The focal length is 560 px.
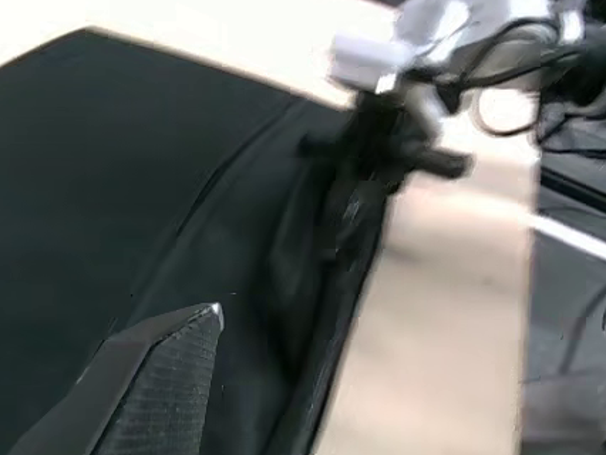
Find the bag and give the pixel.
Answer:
(76,243)

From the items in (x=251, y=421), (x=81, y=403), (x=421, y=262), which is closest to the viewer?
(x=81, y=403)

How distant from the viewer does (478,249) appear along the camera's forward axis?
0.400 meters

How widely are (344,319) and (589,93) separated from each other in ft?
0.777

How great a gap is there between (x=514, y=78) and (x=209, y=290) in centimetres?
23.6

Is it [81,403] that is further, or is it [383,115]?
[383,115]

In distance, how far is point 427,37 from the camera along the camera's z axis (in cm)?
35.4

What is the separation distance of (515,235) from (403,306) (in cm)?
13.1

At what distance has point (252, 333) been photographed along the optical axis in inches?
11.74

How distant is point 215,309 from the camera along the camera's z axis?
102 millimetres

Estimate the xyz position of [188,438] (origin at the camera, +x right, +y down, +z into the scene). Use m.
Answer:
(-0.018, 0.033, 0.086)

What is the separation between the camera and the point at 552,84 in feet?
1.241

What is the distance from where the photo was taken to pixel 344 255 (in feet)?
1.111

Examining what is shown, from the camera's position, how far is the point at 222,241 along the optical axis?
1.065ft

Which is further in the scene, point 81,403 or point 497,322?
point 497,322

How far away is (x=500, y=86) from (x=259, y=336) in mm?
235

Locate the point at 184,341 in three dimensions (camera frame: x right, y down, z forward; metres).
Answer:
(-0.018, 0.017, 0.086)

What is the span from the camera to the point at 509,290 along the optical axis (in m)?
0.371
